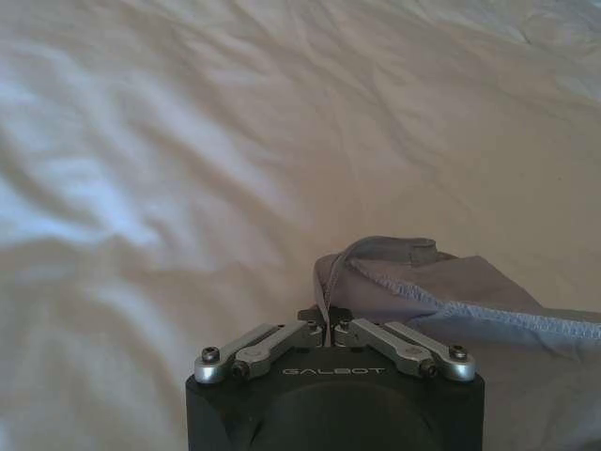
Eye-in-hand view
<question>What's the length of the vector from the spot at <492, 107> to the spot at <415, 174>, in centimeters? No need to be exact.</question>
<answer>24cm</answer>
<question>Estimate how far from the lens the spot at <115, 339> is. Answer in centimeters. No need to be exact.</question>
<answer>18cm</answer>
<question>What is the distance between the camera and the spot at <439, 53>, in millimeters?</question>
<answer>588mm</answer>
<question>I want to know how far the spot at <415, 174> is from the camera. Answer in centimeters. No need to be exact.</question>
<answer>35cm</answer>
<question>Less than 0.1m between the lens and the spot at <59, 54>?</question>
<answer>no</answer>
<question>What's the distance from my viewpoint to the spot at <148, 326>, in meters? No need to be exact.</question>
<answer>0.19m</answer>
